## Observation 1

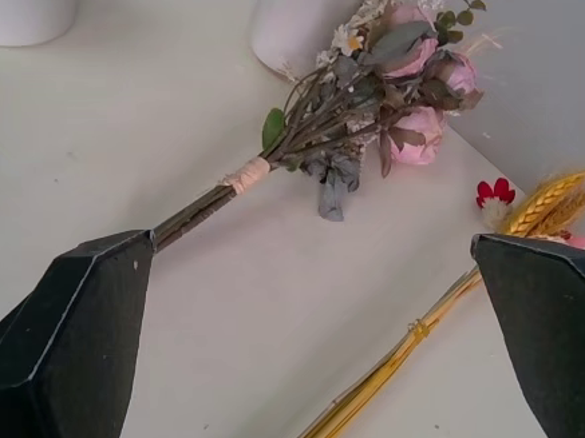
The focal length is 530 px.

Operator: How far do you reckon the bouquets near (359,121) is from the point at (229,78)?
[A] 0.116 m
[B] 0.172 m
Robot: A
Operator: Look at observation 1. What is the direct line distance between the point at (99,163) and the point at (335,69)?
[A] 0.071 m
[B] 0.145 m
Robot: B
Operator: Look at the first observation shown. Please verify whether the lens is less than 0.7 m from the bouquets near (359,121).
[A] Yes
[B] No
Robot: A
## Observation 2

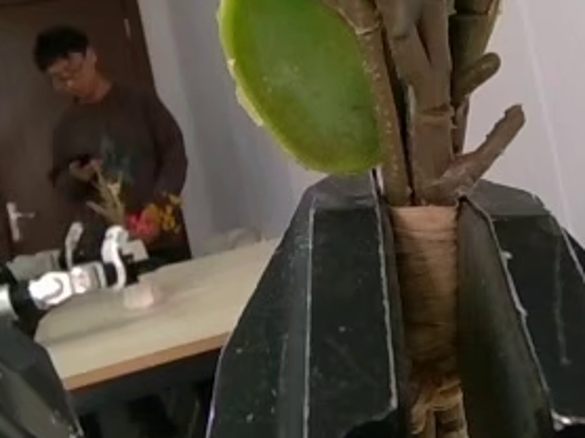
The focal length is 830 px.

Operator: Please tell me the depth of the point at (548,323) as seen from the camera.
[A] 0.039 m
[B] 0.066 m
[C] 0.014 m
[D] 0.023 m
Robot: B
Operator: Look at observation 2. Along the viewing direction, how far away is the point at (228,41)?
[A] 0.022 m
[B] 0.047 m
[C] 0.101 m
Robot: C
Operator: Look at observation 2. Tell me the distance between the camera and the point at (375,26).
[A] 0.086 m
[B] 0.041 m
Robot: A
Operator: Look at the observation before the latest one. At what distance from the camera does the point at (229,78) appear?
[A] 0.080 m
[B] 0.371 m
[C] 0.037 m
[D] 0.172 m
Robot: B
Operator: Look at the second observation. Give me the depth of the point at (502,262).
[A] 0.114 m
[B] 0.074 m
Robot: B
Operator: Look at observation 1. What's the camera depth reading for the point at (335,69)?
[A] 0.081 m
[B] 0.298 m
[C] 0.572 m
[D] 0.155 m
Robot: B
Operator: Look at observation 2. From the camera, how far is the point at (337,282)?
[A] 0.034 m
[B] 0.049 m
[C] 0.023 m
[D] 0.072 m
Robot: D
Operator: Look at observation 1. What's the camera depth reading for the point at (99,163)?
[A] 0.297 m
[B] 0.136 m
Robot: A
